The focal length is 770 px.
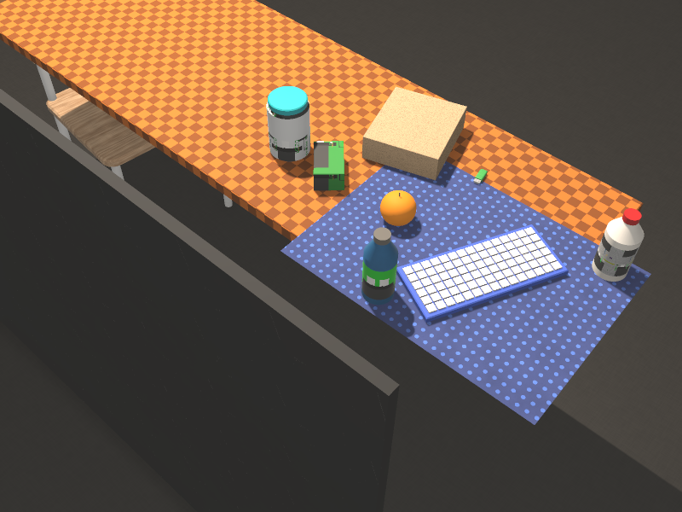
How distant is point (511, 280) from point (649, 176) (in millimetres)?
1825

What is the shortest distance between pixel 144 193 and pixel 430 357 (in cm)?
125.5

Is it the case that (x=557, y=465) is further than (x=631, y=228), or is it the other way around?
(x=557, y=465)

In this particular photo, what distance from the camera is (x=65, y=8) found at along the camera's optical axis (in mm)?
2044

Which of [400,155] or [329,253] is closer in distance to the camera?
[329,253]

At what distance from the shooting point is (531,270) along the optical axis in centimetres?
144.8

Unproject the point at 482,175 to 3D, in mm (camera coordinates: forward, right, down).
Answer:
(1627, 301, -171)

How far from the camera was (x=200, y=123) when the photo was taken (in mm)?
1742

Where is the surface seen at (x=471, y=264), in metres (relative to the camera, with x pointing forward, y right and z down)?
(1.455, 0.246, 0.017)

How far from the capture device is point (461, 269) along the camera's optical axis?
57.00 inches

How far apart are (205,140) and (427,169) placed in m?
0.495

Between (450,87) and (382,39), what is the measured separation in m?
0.456

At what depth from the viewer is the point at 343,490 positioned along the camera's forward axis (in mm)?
1182

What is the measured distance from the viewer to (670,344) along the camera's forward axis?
8.127 feet

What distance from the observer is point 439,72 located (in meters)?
3.409

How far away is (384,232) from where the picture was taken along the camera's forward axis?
1312mm

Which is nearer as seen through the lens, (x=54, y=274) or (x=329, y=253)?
(x=329, y=253)

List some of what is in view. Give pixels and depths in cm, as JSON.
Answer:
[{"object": "jar", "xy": [288, 123], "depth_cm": 157.4}]
